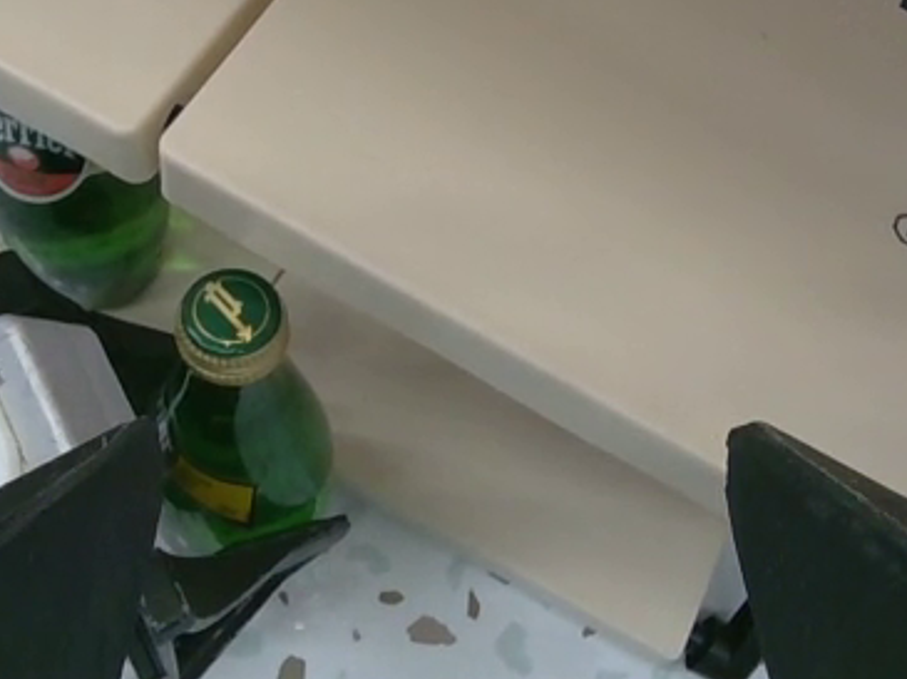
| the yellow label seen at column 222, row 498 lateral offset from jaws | 6.8 cm to the left |
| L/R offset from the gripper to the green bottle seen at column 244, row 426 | 5.8 cm to the left |
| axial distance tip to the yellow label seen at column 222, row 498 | 6.9 cm |
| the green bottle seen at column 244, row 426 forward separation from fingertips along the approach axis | 7.7 cm |
